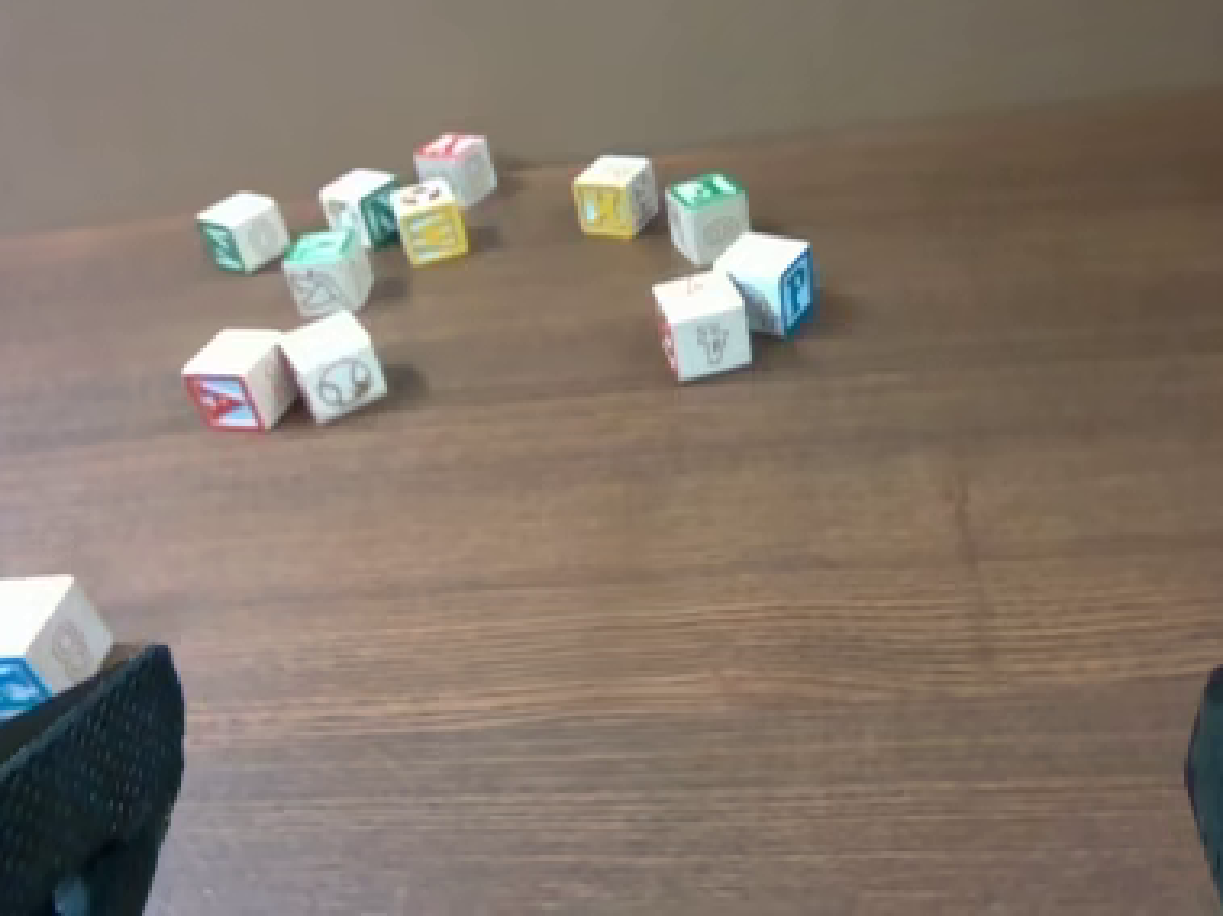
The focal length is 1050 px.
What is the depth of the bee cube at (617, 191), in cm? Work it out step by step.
Actual span ≈ 4.0 cm
Edges: (617, 156), (617, 237)
Apparent span = 237 - 156 = 81 px
Distance = focal length * actual span / apparent span = 1050 * 4.0 / 81 = 51.9 cm
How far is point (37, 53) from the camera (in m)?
0.579
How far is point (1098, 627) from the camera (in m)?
0.287
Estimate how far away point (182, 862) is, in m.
0.265
